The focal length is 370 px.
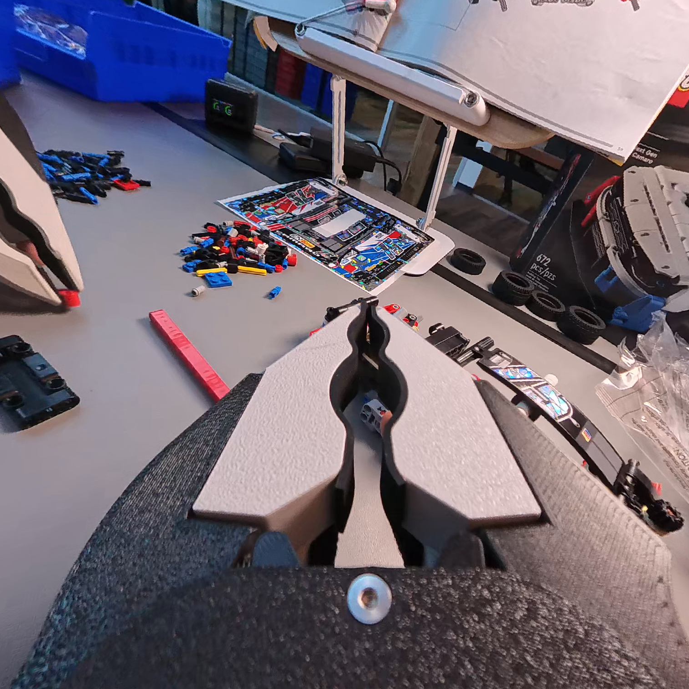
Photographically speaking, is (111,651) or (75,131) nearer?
(111,651)

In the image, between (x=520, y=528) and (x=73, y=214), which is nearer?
(x=520, y=528)

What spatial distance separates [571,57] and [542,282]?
22.9 cm

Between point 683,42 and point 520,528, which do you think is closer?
point 520,528

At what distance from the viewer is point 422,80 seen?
0.310m

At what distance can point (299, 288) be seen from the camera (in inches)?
12.69

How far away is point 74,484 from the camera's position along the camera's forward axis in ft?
0.546

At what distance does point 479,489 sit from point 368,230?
39.9 cm

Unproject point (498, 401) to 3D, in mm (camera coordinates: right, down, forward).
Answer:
(38, 14, 86)

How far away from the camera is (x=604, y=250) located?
0.376 m

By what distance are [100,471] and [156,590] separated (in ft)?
0.467

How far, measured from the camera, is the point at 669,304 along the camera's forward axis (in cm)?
34.6

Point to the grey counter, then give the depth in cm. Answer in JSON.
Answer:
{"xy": [132, 283], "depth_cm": 27.3}

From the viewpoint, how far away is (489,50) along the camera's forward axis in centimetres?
29.3

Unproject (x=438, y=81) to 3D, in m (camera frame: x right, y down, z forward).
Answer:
(0.082, -0.224, 0.306)

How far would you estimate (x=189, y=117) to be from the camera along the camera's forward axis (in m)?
0.608

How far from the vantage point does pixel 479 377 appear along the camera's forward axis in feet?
0.760

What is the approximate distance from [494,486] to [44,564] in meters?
0.166
